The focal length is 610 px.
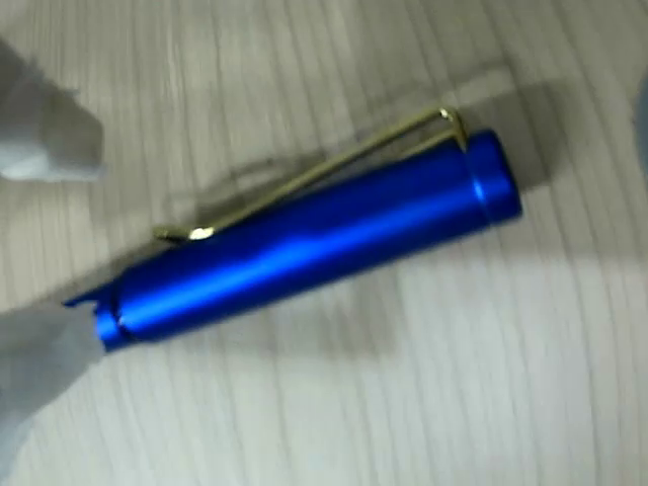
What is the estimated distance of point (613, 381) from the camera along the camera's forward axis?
0.080 m

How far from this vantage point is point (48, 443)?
0.388 ft

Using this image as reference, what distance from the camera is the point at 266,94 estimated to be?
9.8cm

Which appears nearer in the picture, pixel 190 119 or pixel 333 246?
pixel 333 246

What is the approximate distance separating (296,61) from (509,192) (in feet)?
0.149

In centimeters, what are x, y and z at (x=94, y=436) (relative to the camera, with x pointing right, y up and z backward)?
(-5.5, -3.8, -11.2)

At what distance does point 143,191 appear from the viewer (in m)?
0.107

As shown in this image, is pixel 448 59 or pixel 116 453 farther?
pixel 116 453

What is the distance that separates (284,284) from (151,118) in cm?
4.7

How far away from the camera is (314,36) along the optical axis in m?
0.096

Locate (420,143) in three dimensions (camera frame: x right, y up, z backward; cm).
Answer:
(0.9, 1.6, -8.2)

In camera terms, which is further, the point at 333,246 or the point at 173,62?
the point at 173,62

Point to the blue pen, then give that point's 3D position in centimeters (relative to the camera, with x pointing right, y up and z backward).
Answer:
[304,243], at (-0.6, 0.2, -8.2)

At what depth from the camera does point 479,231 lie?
0.078 m

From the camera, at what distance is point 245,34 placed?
0.099 metres

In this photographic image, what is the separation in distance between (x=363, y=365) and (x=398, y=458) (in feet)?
0.053

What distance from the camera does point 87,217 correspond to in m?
0.112
